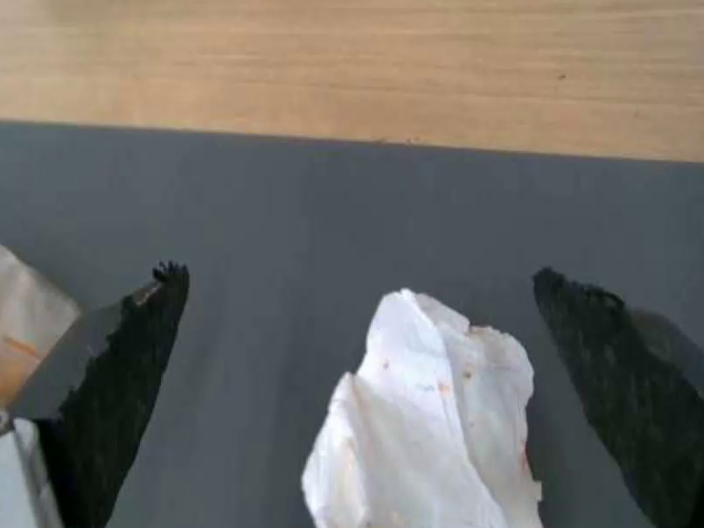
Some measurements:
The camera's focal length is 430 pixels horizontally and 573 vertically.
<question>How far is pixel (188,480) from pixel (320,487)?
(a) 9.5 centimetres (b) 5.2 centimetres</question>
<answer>b</answer>
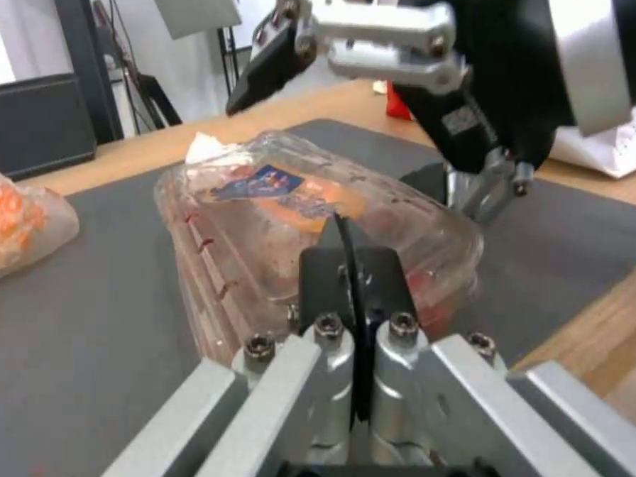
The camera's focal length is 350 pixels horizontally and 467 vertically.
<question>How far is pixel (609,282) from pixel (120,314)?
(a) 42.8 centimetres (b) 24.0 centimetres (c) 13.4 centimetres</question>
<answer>b</answer>
